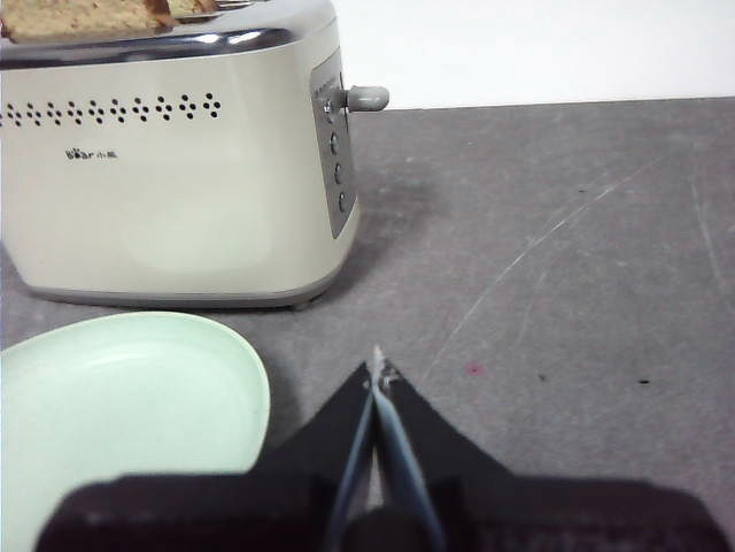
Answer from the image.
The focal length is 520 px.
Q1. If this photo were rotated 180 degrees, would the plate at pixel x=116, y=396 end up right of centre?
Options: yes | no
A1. yes

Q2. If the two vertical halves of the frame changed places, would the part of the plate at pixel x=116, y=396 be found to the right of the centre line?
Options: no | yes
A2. yes

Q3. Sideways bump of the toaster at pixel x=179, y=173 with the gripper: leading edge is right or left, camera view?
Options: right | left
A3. left

